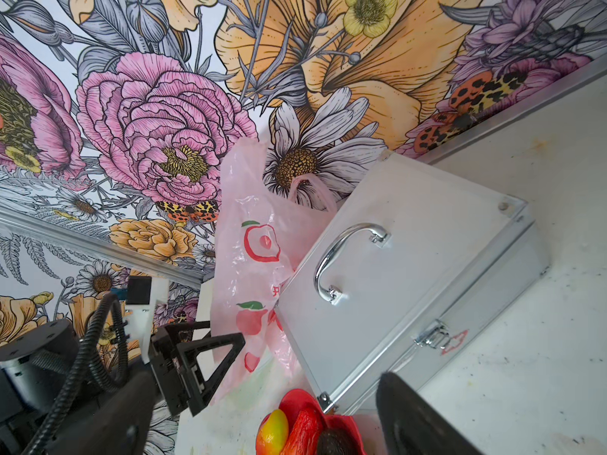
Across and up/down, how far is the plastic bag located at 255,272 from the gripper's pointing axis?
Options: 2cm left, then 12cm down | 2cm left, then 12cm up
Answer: 2cm left, then 12cm down
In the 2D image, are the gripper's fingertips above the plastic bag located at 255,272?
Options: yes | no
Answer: no
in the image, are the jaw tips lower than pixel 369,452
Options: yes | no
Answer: no
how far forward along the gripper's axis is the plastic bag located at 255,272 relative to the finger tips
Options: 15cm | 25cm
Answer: 25cm
